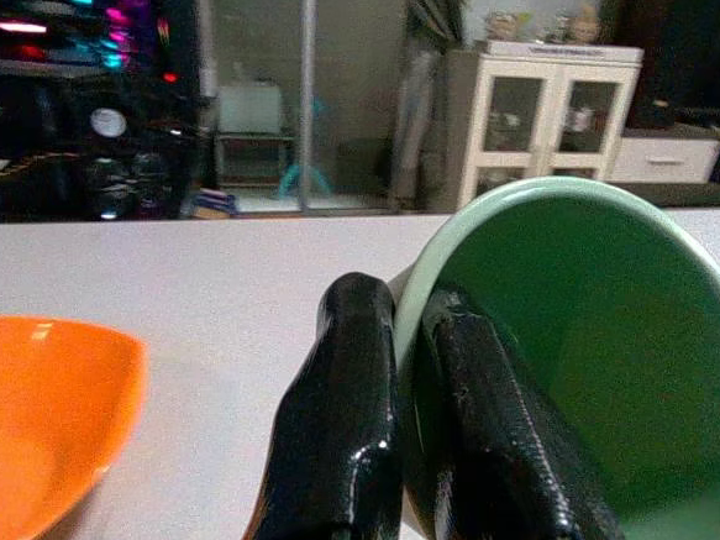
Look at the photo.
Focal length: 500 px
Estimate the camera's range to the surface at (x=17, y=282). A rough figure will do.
435 mm

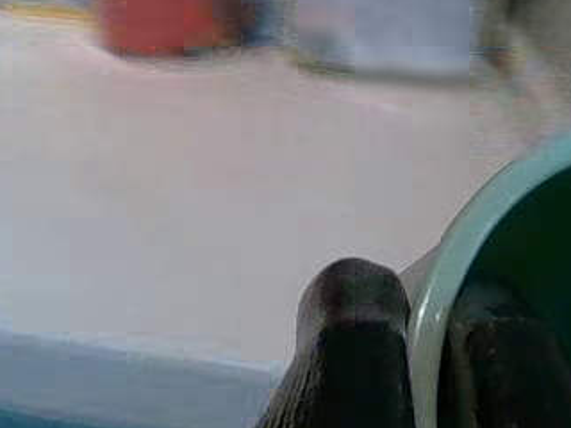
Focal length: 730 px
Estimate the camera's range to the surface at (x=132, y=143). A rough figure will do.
394 mm

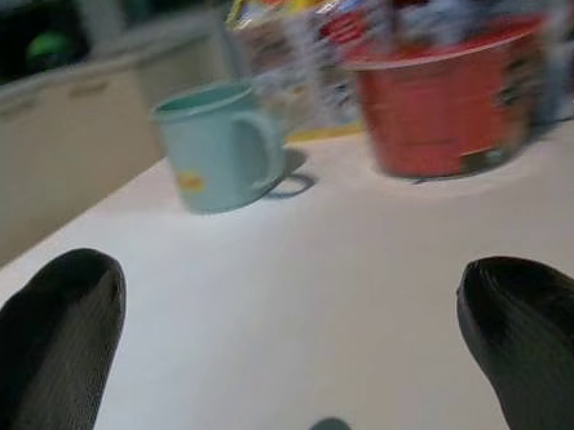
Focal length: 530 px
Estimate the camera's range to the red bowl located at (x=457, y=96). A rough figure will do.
326 mm

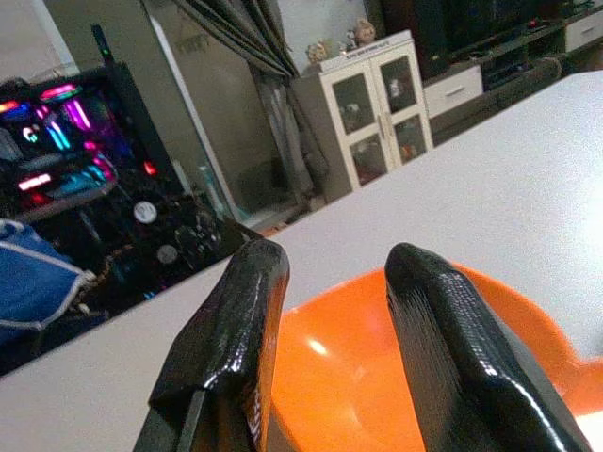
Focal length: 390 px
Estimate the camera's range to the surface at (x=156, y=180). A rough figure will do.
981 mm

